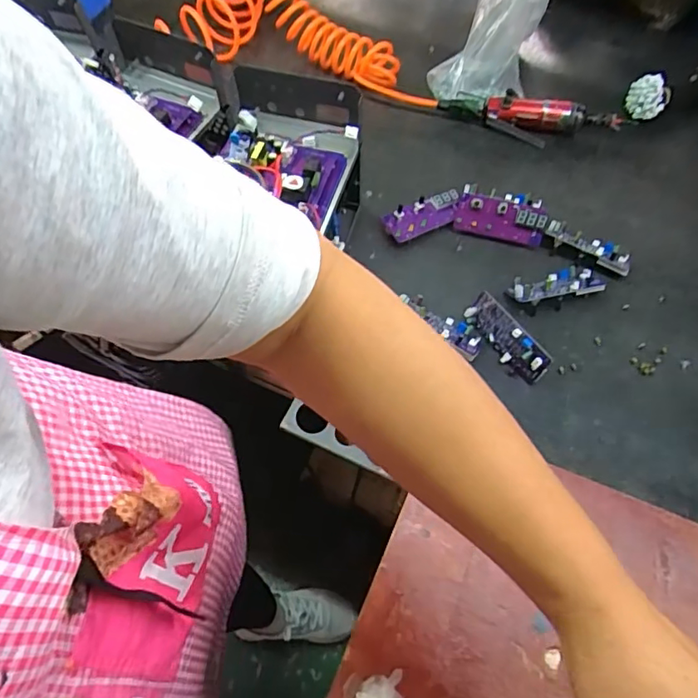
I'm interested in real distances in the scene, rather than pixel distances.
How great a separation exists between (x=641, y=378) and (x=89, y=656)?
60.2 centimetres

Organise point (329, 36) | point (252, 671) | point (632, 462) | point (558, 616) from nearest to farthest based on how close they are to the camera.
point (558, 616), point (632, 462), point (329, 36), point (252, 671)

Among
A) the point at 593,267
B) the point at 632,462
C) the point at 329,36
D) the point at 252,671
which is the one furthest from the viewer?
the point at 252,671

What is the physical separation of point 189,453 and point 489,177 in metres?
0.559

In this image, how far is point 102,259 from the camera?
19.0 cm

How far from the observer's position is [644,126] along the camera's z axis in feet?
2.749

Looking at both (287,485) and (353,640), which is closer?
(353,640)

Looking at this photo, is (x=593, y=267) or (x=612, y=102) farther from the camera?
(x=612, y=102)

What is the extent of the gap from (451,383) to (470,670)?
30.1cm

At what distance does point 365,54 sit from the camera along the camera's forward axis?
2.757ft

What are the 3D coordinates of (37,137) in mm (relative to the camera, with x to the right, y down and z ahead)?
(-95, -64, 166)

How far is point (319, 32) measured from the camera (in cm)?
87.5

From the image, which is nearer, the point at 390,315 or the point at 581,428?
the point at 390,315

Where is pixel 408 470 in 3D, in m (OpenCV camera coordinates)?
(0.031, 0.064, 0.287)

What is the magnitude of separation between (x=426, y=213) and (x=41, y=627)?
0.638 metres

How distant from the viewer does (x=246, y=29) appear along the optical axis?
0.923m

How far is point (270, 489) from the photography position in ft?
4.180

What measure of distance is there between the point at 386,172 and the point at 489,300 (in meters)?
0.275

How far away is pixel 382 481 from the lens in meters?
1.137

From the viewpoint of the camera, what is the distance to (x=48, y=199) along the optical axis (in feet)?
0.558

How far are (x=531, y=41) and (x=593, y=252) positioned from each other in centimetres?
48.9

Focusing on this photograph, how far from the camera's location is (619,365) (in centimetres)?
64.1

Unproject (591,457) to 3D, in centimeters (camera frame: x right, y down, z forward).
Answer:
(25.5, 11.4, 57.4)
